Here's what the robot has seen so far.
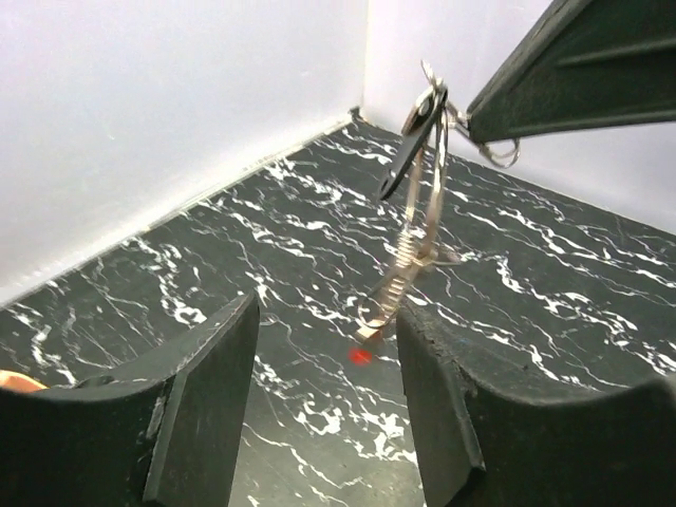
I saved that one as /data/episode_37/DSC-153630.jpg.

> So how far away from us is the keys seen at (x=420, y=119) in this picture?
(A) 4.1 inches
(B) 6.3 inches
B
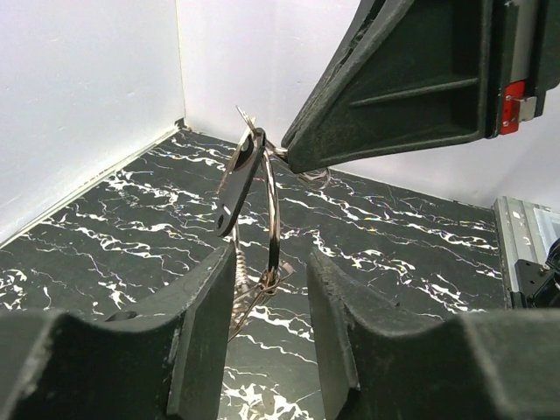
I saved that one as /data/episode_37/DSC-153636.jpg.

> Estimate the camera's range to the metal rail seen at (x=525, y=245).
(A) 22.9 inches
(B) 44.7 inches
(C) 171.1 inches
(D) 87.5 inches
A
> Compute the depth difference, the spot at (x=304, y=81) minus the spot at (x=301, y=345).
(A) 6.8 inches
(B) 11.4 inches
B
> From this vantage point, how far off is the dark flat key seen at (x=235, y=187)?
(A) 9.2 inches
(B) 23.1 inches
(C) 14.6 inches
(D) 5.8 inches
D
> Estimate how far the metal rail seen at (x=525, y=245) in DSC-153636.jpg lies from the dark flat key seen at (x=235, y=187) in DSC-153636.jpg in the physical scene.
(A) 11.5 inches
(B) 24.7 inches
B
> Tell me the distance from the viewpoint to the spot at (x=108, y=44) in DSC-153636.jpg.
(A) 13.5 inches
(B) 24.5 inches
B
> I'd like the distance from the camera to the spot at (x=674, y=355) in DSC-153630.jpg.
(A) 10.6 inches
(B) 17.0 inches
B
